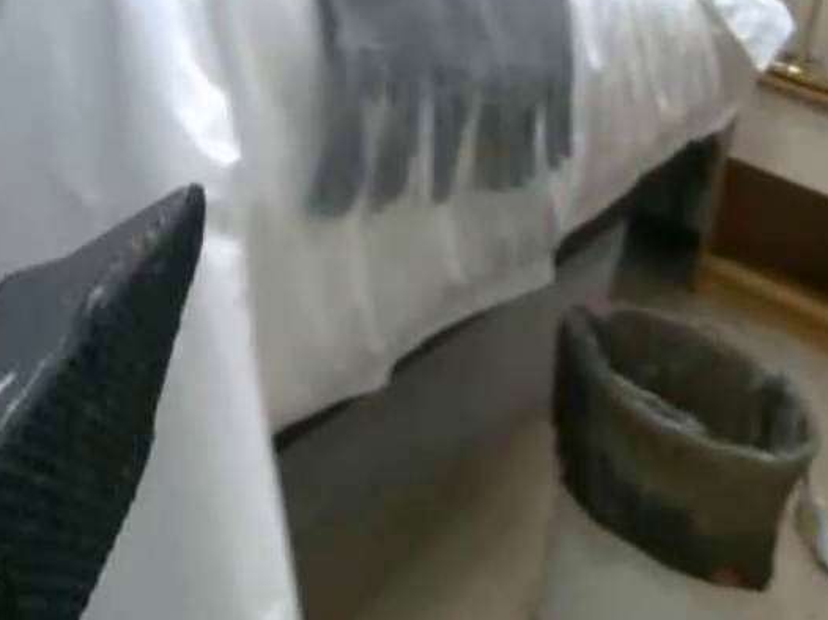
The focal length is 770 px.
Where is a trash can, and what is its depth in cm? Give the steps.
Position in the image: (688, 444)
Opposite edges: (556, 506), (779, 521)
Size in pixels = sqrt((779 - 556)^2 + (521 - 506)^2) = 224 px
True size ≈ 20.2 cm
Distance from the camera = focal length * true size / size in pixels = 770 * 20.2 / 224 = 69.4 cm
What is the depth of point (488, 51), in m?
0.682
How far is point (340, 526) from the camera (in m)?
0.870
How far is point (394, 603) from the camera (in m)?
0.796
